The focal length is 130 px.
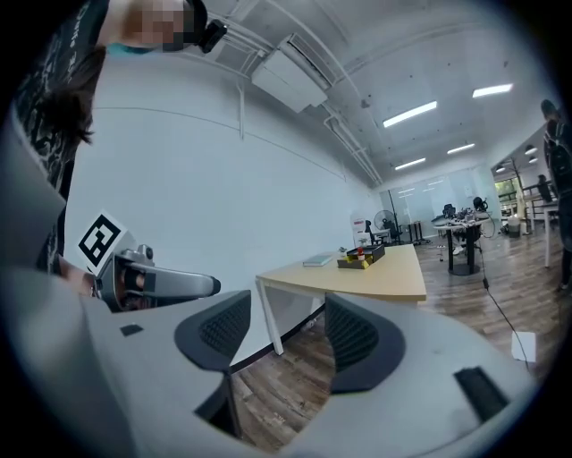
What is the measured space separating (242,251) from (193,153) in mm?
892

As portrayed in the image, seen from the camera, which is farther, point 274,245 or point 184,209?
point 274,245

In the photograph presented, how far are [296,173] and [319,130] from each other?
2.02 m

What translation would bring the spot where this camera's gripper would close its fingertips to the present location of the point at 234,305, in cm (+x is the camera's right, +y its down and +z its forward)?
(-2.6, -0.2, -3.2)

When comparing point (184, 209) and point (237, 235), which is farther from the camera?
point (237, 235)

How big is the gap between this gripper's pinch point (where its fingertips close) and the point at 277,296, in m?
1.21

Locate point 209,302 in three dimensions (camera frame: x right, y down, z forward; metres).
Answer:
(-0.044, 0.045, 0.066)

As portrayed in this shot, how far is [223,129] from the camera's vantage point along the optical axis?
1093mm

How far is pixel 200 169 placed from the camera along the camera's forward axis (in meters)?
0.90

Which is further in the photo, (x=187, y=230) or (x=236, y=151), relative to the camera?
(x=236, y=151)

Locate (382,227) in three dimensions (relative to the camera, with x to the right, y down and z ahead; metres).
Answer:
(4.019, 0.120, 4.927)

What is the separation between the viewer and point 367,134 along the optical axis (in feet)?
11.38

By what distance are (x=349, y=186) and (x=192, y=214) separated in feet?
11.34

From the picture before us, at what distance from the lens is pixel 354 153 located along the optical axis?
2.91 meters

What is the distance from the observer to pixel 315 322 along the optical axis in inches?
53.57

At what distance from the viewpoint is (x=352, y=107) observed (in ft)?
8.01

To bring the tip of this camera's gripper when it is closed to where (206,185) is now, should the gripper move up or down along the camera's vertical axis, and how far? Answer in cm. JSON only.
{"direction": "up", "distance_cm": 35.3}

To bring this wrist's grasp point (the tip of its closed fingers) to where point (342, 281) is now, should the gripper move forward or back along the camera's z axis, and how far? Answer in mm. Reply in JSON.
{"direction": "forward", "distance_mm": 509}

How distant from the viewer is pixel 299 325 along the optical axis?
1.28 metres

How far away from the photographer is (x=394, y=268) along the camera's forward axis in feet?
1.94

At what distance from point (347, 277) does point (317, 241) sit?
111.1cm

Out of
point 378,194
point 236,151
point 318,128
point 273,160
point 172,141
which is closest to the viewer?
point 172,141

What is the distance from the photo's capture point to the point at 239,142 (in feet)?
3.92

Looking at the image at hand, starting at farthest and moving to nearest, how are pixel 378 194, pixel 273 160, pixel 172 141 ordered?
pixel 378 194 → pixel 273 160 → pixel 172 141

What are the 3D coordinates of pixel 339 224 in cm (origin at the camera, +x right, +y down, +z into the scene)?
(96.4, -1.3, 234.0)

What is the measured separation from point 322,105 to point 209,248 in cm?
248.2

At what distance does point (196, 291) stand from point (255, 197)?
1158mm
